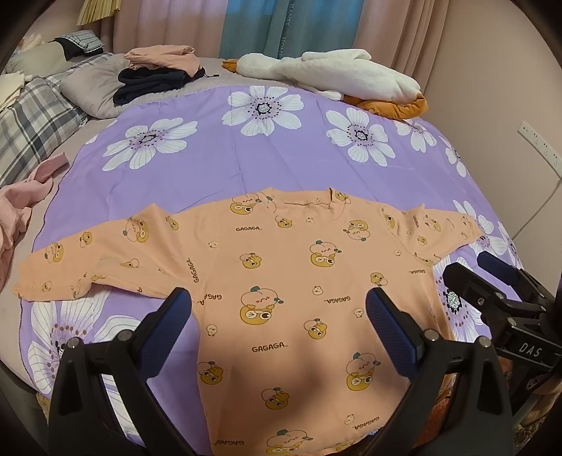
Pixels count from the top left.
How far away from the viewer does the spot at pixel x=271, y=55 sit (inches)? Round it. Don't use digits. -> thirty-nine inches
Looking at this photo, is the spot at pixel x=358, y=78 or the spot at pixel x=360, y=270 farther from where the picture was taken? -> the spot at pixel x=358, y=78
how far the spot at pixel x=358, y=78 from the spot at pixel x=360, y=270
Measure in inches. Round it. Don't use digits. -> twenty-five inches
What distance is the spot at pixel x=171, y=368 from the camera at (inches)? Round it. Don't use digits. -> six inches
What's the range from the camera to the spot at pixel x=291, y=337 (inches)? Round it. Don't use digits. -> eight inches
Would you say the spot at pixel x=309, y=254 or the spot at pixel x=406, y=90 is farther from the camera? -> the spot at pixel x=406, y=90
